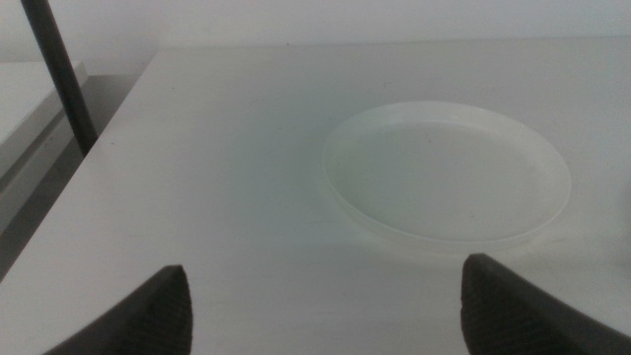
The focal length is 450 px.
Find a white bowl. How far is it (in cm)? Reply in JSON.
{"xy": [449, 173], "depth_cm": 37.1}
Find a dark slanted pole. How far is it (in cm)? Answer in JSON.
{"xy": [59, 74], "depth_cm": 38.4}
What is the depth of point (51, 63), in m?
0.376
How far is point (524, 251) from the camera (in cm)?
30.0
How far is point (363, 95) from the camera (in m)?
0.492
